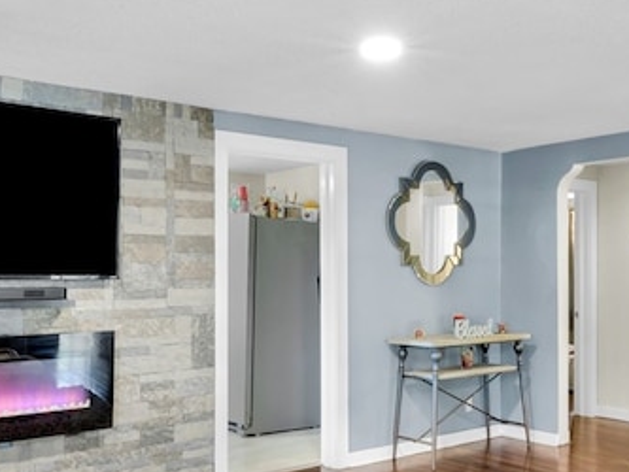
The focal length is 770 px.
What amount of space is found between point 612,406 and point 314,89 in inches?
177

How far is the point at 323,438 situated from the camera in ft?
17.1

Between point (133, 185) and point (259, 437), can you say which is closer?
point (133, 185)

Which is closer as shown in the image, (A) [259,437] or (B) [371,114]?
(B) [371,114]

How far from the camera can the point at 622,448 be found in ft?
18.6

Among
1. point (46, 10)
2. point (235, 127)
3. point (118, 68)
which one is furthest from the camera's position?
point (235, 127)

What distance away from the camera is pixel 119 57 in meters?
3.53

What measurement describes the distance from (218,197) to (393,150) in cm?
155

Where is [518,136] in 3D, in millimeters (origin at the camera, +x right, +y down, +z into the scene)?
(1473, -713, 5570)

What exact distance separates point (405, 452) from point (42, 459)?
2601 mm

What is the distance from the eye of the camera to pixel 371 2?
2.81 meters

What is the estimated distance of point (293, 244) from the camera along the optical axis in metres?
6.56

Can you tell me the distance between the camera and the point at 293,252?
6561 mm

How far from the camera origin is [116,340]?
4.16 m

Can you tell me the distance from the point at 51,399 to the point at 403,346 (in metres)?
2.45

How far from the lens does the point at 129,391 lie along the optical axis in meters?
4.19

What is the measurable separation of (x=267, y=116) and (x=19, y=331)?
1.95 meters

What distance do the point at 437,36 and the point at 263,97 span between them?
1.34 meters

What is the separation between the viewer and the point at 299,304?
21.6 feet

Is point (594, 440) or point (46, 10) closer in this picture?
point (46, 10)

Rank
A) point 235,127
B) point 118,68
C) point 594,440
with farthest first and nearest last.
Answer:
point 594,440
point 235,127
point 118,68

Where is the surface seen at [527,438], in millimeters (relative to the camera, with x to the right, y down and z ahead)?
(1620, 1542, 5758)

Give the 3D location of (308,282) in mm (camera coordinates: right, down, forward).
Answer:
(-49, 404, 6658)
